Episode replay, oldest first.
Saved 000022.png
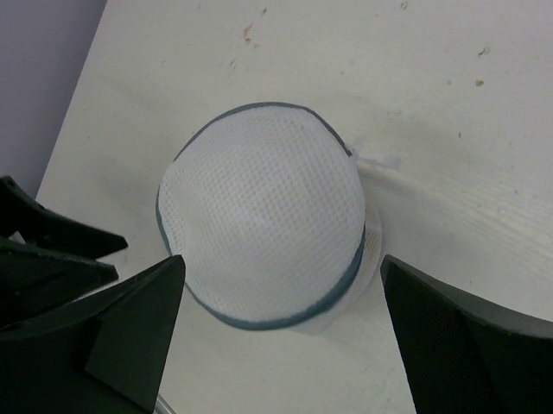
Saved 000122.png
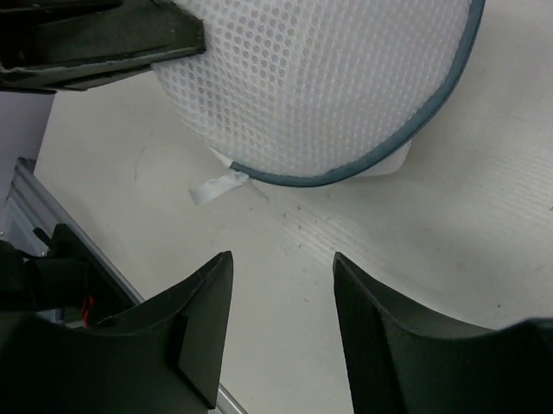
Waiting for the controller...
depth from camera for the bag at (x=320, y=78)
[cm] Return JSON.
{"value_cm": 14.3}
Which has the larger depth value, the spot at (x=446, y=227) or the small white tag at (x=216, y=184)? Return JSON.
{"value": "spot at (x=446, y=227)"}
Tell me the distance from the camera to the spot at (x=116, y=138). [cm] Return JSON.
{"value_cm": 43.7}
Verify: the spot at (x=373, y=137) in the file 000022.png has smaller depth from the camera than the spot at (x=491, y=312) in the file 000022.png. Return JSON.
{"value": false}
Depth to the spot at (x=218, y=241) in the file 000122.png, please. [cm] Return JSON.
{"value_cm": 33.4}
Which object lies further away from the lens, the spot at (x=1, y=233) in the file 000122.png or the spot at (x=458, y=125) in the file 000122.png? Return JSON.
{"value": "spot at (x=1, y=233) in the file 000122.png"}
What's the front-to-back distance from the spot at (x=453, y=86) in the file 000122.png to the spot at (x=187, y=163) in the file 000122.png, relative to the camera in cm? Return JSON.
{"value_cm": 20.3}
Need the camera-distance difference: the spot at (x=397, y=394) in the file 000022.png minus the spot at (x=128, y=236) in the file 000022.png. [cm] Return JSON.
{"value_cm": -17.7}
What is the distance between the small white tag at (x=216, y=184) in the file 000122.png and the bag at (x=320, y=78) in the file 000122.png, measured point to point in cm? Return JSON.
{"value_cm": 7.5}
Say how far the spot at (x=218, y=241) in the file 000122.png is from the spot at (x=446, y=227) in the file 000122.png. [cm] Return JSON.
{"value_cm": 20.5}
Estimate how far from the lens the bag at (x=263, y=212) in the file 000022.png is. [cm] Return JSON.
{"value_cm": 22.0}
